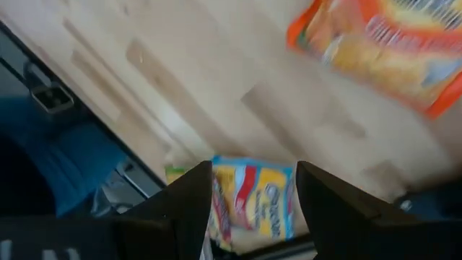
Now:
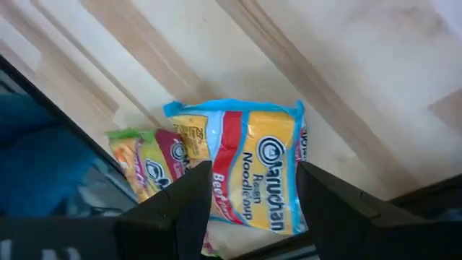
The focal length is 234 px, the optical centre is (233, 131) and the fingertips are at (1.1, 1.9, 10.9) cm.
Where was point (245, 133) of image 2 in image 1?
[258, 179]
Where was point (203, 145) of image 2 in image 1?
[232, 184]
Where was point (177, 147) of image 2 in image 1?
[216, 183]
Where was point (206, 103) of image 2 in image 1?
[235, 159]
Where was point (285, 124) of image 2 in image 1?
[281, 177]
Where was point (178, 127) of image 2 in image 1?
[217, 171]
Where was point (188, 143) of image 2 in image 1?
[222, 181]
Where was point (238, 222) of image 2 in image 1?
[251, 230]
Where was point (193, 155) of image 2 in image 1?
[225, 189]
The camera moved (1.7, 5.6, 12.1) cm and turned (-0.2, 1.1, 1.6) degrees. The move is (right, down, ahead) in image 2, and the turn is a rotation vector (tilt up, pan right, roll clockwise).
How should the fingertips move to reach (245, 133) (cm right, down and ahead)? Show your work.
In image 1: (258, 179)
Lens distortion: small
Without the rotation = (258, 179) rotated by (0.2, -1.1, -1.6) degrees = (255, 177)
Disparity in y = 177 − 133 = 44 px
Pixels from centre = 177 − 131 = 46 px
Depth = (focal length × move down − pixels from centre × move ahead) / disparity = (234 × 5.6 − 46 × 12.1) / 44 = (1310.4 − 556.6) / 44 = 753.8 / 44 = 17.1 cm
Right of the camera = (x − centre x) × depth / focal length = (245 − 233) × 17.1 / 234 = 0.9 cm
Down from the camera = (y − centre y) × depth / focal length = (133 − 131) × 17.1 / 234 = 0.1 cm
From the fingertips = (right, down, depth) − fingertips = (0.9, 0.1, 17.1) − (1.1, 1.9, 10.9) = (-0.2, -1.8, 6.2) cm
Is that point where the fingertips would close? no
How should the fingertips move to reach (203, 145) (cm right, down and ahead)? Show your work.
In image 1: (232, 184)
Lens distortion: small
Without the rotation = (232, 184) rotated by (0.2, -1.1, -1.6) degrees = (229, 183)
Disparity in y = 183 − 145 = 38 px
Pixels from centre = 183 − 131 = 52 px
Depth = (focal length × move down − pixels from centre × move ahead) / disparity = (234 × 5.6 − 52 × 12.1) / 38 = (1310.4 − 629.2) / 38 = 681.2 / 38 = 17.9 cm
Right of the camera = (x − centre x) × depth / focal length = (203 − 233) × 17.9 / 234 = -2.3 cm
Down from the camera = (y − centre y) × depth / focal length = (145 − 131) × 17.9 / 234 = 1.1 cm
From the fingertips = (right, down, depth) − fingertips = (-2.3, 1.1, 17.9) − (1.1, 1.9, 10.9) = (-3.4, -0.8, 7.0) cm
Is that point where the fingertips would close? no
